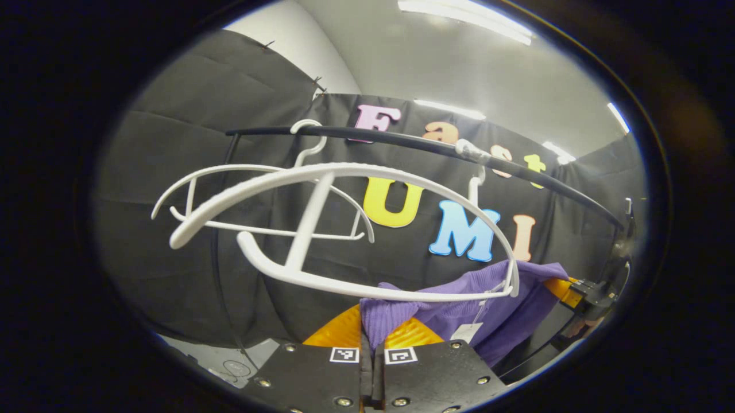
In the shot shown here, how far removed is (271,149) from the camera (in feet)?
2.961

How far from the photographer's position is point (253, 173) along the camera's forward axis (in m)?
0.836

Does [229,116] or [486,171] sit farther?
[486,171]

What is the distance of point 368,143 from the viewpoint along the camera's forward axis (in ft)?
3.349

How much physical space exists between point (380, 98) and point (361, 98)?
0.141m

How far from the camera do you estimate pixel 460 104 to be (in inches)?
85.85

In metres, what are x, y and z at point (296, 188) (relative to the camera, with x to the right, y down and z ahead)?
(-0.398, -0.135, 0.954)

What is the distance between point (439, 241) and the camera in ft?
2.814

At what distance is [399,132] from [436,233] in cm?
69.5

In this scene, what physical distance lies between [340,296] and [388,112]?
4.126 ft

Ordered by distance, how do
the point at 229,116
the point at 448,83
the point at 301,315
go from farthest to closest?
the point at 448,83, the point at 301,315, the point at 229,116

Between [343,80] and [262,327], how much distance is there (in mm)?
2899

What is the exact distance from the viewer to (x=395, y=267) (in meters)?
0.858

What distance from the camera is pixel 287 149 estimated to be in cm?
100.5

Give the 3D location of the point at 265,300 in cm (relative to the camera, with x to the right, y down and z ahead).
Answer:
(-60.9, 61.4, 84.0)

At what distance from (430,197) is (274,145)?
935mm

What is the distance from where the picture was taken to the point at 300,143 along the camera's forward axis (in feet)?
3.352

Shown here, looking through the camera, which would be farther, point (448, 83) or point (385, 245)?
point (448, 83)

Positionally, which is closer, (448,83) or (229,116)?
(229,116)

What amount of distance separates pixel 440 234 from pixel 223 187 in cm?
90.8

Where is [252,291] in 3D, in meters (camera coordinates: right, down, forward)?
(-0.675, 0.545, 0.819)

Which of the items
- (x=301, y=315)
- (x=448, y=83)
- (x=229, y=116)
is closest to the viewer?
(x=229, y=116)

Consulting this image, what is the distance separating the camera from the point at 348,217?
36.93 inches
